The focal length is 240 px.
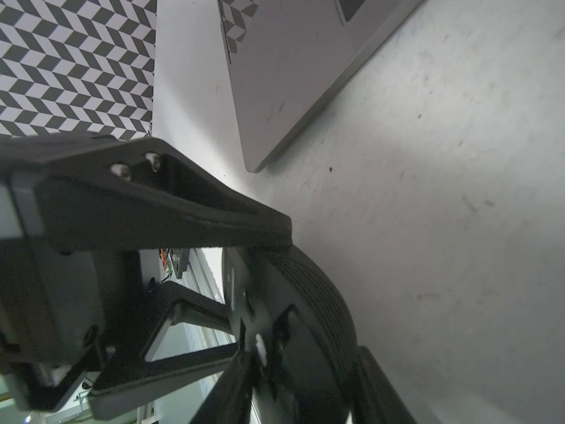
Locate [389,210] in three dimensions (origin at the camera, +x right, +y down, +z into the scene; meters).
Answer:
(0.039, -0.001, 0.089)

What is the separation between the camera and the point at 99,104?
0.461 m

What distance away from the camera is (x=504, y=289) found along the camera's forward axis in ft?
0.216

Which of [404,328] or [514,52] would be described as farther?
[404,328]

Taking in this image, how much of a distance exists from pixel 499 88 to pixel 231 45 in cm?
16.2

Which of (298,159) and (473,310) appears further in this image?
(298,159)

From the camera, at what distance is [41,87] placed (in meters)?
0.409

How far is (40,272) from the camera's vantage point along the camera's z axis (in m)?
0.070

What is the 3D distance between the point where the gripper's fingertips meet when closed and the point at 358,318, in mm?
36

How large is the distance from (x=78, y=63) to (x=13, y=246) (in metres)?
0.518

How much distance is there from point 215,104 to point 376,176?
165 mm

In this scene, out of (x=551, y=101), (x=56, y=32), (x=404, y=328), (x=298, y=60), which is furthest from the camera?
(x=56, y=32)

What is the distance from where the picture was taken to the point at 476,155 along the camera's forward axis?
0.070 meters

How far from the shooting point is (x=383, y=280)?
0.299ft

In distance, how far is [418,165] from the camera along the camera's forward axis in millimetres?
81

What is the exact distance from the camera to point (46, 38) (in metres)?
0.382

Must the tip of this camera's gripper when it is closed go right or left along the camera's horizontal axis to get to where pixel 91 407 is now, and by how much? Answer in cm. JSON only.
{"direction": "left", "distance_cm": 7.7}

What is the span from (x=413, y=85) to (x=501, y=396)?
90 mm

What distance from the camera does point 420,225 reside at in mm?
81

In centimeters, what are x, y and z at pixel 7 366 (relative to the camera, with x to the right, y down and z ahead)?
(-10.1, 5.3, 8.3)

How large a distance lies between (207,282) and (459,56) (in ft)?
0.757

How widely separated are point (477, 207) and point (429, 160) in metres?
0.019

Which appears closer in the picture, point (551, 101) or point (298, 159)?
point (551, 101)

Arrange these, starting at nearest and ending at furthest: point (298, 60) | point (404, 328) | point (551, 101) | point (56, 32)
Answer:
point (551, 101), point (404, 328), point (298, 60), point (56, 32)

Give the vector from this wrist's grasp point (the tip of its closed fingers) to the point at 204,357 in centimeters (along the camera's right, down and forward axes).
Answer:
(-3.7, 1.5, 2.2)

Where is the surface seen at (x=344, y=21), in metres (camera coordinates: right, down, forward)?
(0.024, -0.069, 0.096)

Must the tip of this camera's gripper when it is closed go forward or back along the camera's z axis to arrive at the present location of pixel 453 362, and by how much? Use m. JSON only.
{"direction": "back", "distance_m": 0.019}
